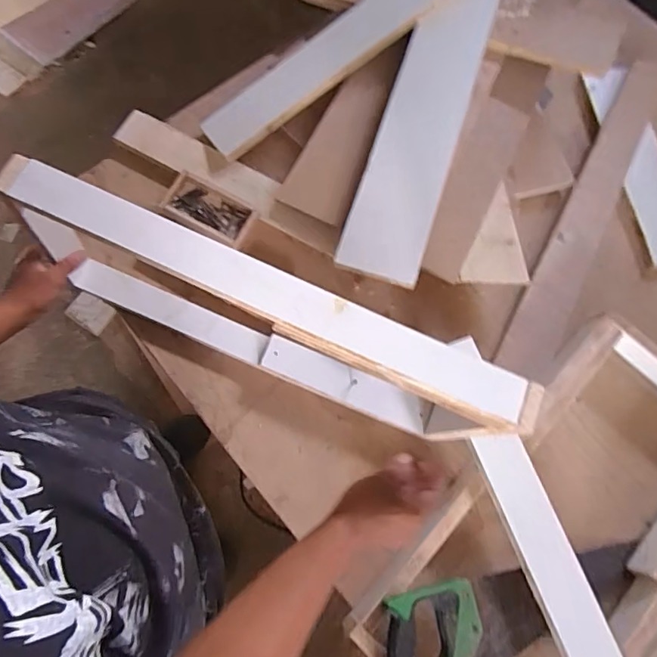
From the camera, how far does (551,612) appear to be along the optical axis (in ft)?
2.23

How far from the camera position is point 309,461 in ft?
2.38

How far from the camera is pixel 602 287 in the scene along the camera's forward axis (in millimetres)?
904

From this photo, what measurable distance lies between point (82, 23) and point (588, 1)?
1.42 meters

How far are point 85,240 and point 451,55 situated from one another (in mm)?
656

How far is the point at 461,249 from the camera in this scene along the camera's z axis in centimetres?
79.4

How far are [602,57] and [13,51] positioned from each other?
63.62 inches

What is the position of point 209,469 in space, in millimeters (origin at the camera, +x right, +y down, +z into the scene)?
(-341, 391, 1371)

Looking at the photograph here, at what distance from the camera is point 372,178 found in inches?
30.26

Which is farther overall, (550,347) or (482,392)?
(550,347)

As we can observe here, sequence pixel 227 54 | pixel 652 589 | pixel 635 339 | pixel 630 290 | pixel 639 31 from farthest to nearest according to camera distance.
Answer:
pixel 227 54 > pixel 639 31 > pixel 630 290 > pixel 635 339 > pixel 652 589

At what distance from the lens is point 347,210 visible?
77.9 centimetres

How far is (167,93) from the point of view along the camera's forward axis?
5.248ft

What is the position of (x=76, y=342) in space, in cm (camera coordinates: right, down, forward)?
(-74.0, 4.2, 136.7)

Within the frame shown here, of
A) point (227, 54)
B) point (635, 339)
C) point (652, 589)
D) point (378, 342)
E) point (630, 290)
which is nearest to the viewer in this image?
point (378, 342)

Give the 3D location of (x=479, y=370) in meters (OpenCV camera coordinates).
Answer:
(0.144, 0.041, 0.523)

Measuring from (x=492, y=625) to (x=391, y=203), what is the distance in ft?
1.90

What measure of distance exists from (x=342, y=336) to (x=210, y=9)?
163.9cm

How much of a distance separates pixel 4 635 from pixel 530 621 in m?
0.69

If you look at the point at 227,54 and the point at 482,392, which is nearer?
the point at 482,392

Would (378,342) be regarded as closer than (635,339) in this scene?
Yes

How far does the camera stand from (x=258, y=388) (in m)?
0.76

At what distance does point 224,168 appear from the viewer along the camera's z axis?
2.630 feet
